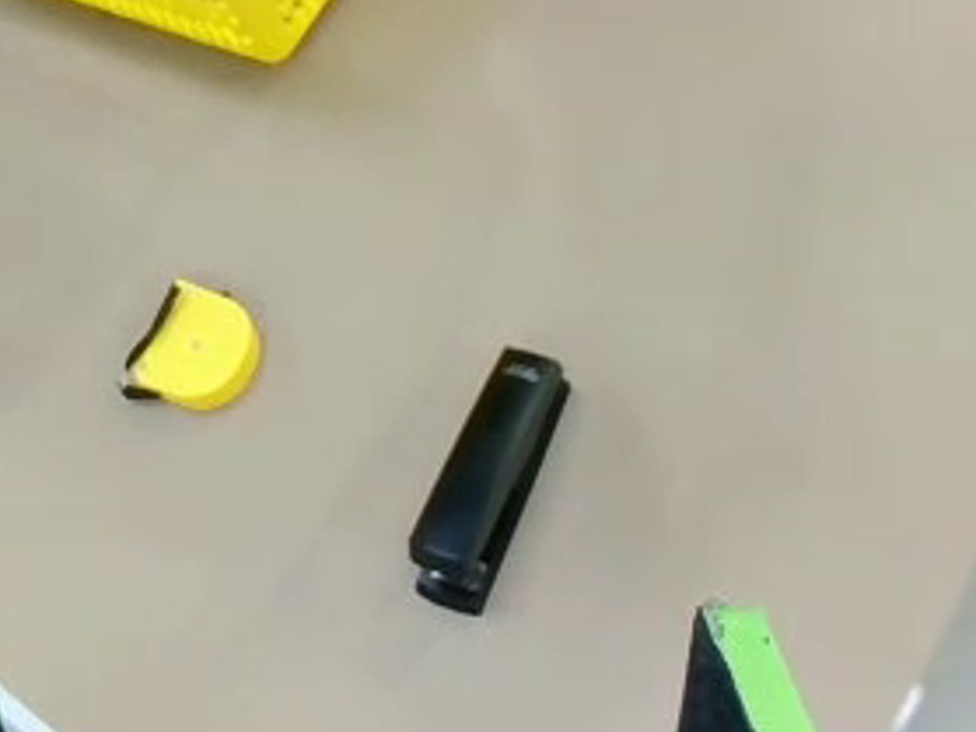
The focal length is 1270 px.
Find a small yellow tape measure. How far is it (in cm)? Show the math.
Location: (194, 362)
Opposite edges: (178, 405), (216, 292)
Size in the image = √((216 − 178)² + (405 − 292)²) = 119 px
Real size ≈ 6.0 cm
Depth = focal length × real size / size in the image = 1270 × 6.0 / 119 = 64.0 cm
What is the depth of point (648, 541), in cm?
54.8
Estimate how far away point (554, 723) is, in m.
0.518
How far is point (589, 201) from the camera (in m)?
0.640
